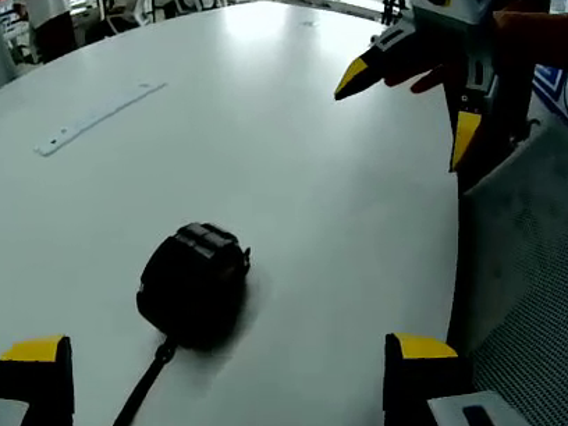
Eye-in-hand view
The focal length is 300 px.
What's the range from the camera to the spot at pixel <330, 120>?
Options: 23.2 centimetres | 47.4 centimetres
47.4 centimetres
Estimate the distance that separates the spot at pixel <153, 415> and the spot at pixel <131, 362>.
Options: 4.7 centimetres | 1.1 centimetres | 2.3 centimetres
4.7 centimetres
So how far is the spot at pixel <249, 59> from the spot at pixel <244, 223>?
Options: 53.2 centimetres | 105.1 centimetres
53.2 centimetres
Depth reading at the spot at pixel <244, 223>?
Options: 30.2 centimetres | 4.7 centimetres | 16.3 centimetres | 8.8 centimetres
30.2 centimetres
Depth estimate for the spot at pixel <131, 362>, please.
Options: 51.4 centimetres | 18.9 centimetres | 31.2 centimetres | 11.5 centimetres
18.9 centimetres
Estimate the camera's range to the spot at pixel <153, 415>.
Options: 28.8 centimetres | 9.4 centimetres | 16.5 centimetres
16.5 centimetres
